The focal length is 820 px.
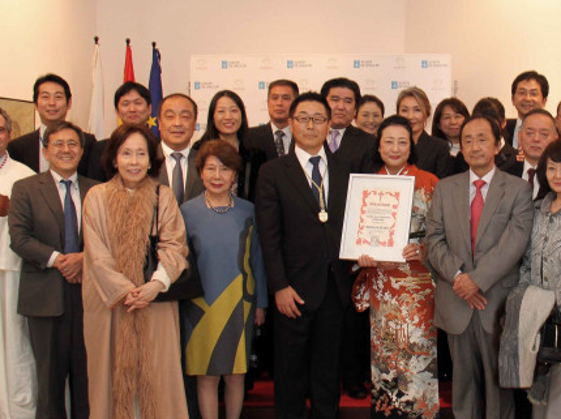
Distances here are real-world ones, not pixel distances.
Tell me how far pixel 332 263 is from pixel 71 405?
1.74 meters

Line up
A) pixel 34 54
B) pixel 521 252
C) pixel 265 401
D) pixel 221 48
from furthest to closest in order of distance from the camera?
pixel 221 48
pixel 34 54
pixel 265 401
pixel 521 252

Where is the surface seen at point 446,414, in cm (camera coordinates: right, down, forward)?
(98, 121, 473)

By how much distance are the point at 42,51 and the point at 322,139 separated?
13.5ft

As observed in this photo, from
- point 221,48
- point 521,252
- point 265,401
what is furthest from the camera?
point 221,48

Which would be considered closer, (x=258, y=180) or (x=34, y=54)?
(x=258, y=180)

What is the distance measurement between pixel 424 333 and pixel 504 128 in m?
2.16

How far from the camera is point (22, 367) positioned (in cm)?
471

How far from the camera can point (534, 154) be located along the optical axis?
4.52 metres

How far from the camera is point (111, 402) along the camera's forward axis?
4148mm

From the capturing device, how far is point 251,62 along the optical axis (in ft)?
26.6

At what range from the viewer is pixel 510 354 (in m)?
3.93

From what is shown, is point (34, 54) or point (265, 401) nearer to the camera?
point (265, 401)

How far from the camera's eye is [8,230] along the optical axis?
4.61 metres

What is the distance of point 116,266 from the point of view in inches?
161

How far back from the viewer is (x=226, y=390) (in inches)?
174

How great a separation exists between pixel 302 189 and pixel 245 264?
1.62 ft

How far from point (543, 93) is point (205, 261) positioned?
112 inches

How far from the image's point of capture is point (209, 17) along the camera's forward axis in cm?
909

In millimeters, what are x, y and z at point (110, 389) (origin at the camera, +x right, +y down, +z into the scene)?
(-834, 890, 4138)

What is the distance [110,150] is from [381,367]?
1.79 m

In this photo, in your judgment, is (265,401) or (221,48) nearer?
(265,401)

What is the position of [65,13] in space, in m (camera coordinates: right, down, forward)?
(-2.03, -1.86, 8.08)
